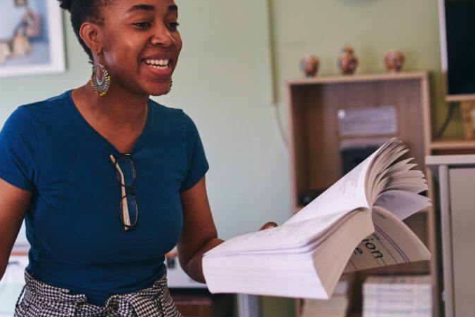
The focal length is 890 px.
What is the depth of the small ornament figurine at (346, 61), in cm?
346.7
